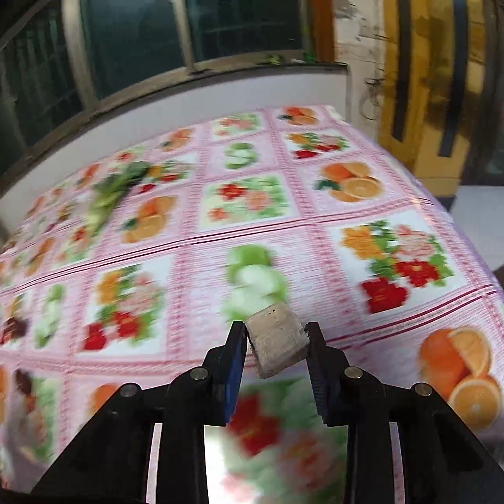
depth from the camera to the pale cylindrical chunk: 10 cm
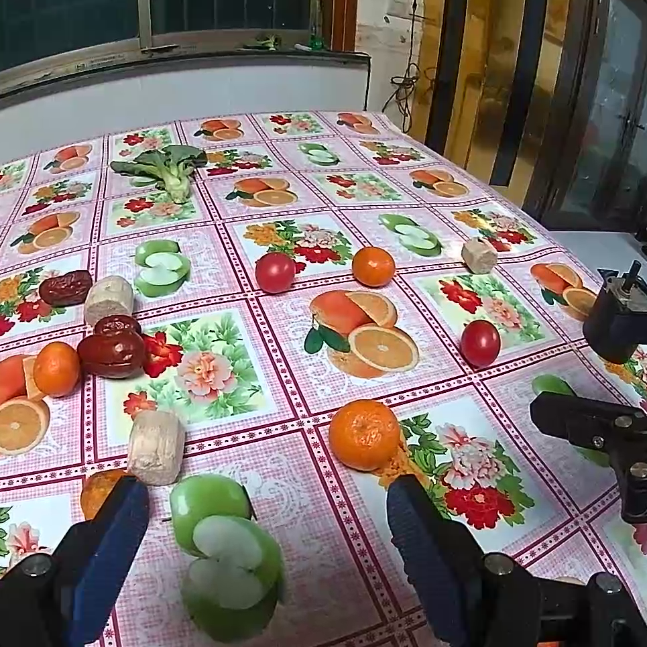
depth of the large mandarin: 20 cm
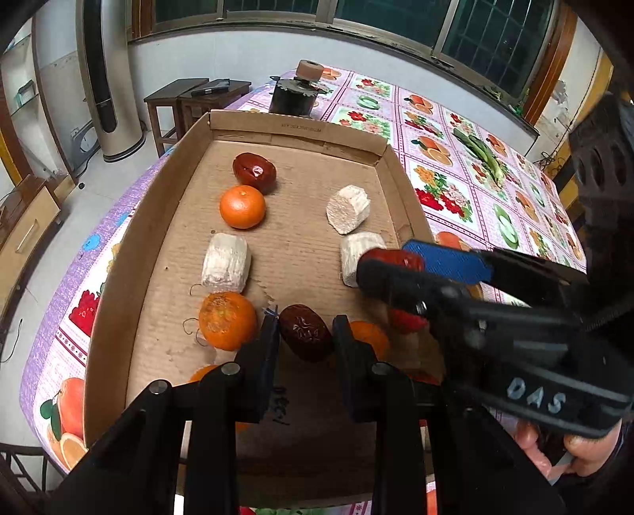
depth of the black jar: 26 cm
